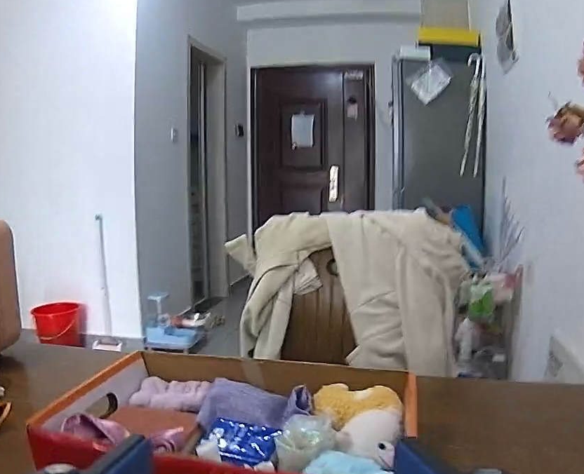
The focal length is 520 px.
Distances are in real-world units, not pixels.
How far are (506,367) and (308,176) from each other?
3194 millimetres

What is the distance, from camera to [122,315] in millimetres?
3019

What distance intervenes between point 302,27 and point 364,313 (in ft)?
13.522

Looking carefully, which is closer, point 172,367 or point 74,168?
point 172,367

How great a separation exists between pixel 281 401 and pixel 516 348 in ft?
5.407

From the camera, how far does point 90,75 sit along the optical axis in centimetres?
288.2

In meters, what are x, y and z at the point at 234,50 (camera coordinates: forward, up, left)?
(4.525, 1.713, 0.506)

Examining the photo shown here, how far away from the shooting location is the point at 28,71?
2.967 meters

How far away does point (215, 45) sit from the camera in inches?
161.54

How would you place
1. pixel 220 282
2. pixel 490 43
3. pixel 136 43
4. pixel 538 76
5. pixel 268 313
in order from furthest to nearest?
1. pixel 220 282
2. pixel 136 43
3. pixel 490 43
4. pixel 538 76
5. pixel 268 313

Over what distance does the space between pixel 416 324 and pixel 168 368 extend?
27.54 inches

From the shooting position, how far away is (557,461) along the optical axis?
45.2 centimetres

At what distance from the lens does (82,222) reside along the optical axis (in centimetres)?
299.1

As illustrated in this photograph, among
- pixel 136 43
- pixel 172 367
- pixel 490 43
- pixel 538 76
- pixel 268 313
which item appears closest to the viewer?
pixel 172 367

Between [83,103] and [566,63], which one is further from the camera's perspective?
[83,103]

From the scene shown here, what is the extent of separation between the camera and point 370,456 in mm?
422

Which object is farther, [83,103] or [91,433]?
[83,103]

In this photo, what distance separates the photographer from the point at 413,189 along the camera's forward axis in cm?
308.9

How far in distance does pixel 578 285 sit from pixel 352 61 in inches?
151.26

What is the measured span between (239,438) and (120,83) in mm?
2797

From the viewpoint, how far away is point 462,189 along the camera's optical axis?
3.005 meters

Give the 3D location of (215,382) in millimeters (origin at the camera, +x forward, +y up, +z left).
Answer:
(564, -162, 86)

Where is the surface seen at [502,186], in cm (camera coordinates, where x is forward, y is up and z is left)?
(240.8, 27.4, -102.4)
